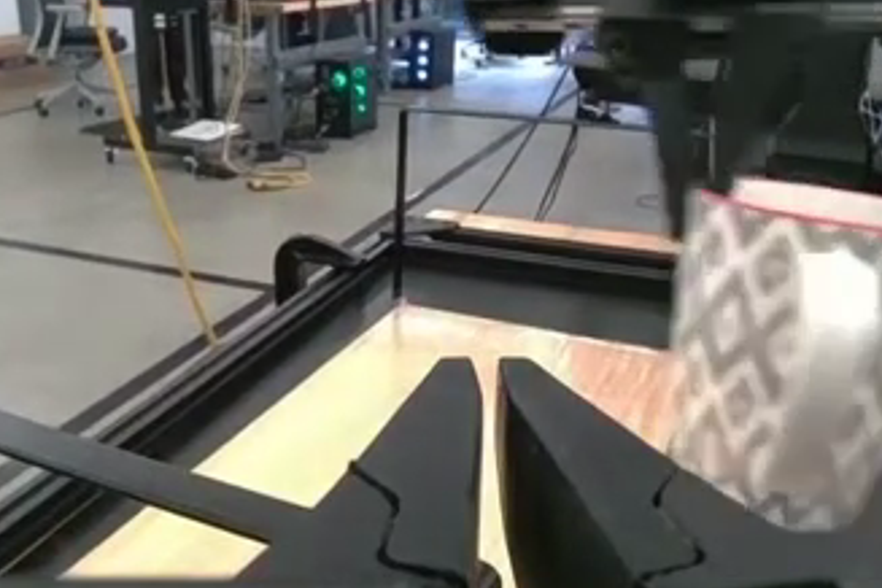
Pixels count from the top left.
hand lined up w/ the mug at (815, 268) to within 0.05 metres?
No.
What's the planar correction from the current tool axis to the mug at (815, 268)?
Right: 0.107 metres and down: 0.034 metres.
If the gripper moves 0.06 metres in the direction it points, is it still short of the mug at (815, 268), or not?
Yes.
